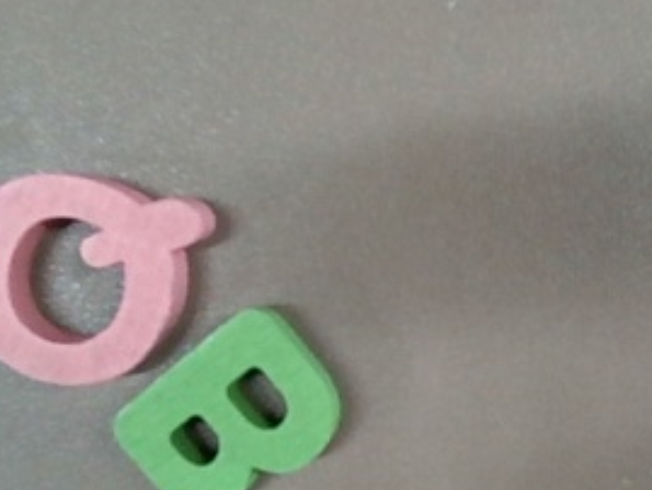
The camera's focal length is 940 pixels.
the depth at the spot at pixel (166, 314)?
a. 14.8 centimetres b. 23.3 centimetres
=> a
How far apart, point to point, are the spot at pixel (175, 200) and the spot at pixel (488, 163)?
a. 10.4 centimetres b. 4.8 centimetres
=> b
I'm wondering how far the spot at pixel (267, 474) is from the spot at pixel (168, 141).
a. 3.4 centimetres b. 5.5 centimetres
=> b
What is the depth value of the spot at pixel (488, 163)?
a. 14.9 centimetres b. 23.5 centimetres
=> a
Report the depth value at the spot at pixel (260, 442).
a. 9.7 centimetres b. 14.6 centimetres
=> b
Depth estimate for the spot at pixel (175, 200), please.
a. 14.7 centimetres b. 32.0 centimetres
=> a
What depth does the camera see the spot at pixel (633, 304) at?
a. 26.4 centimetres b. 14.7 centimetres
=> b
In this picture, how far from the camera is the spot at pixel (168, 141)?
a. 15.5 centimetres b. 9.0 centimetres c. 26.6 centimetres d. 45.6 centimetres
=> a
